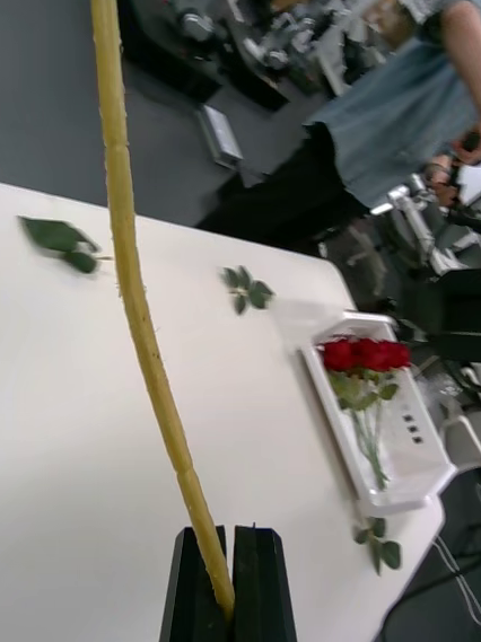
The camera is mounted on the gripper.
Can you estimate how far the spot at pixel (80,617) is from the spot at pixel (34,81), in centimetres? 198.9
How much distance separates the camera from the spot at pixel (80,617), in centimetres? 38.7
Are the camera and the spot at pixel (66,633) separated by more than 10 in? Yes.
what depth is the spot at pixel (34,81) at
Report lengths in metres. 1.772
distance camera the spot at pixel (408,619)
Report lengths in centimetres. 216.9
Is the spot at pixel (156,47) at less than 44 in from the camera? No.
